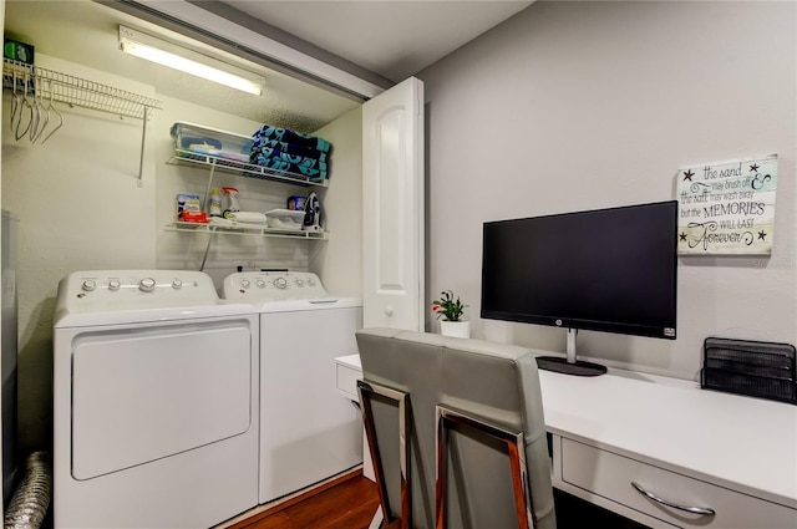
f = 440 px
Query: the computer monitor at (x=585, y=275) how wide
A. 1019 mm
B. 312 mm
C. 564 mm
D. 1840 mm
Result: C
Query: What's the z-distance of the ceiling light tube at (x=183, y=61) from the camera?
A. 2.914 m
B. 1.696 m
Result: B
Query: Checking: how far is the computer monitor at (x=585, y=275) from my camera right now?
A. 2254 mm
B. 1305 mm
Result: B
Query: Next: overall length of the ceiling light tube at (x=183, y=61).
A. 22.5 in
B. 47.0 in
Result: A
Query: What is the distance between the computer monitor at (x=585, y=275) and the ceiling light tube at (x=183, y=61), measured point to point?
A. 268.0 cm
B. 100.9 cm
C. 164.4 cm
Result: C
